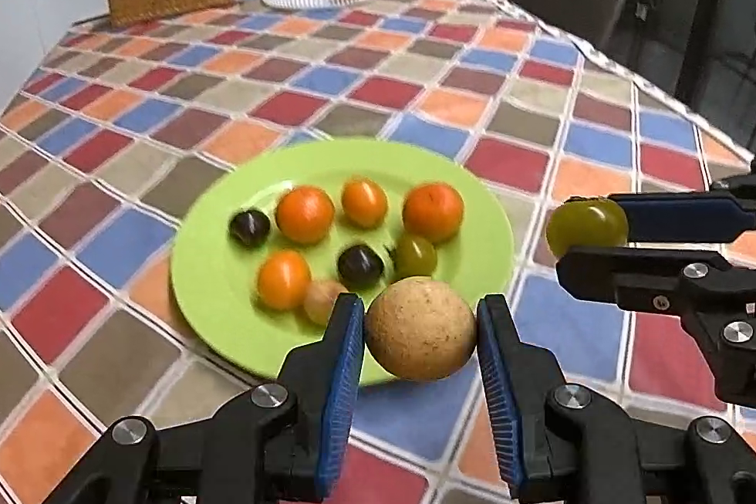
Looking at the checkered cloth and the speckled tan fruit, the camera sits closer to the speckled tan fruit.
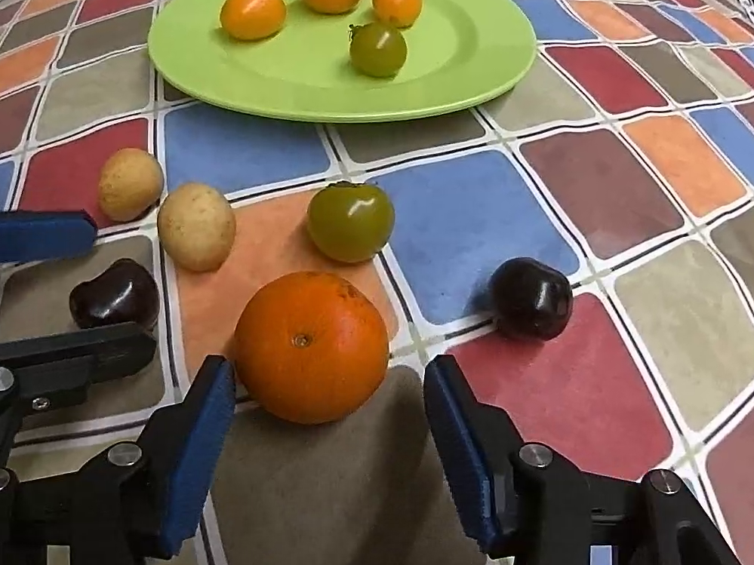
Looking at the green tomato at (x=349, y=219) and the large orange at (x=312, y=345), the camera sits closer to the large orange.
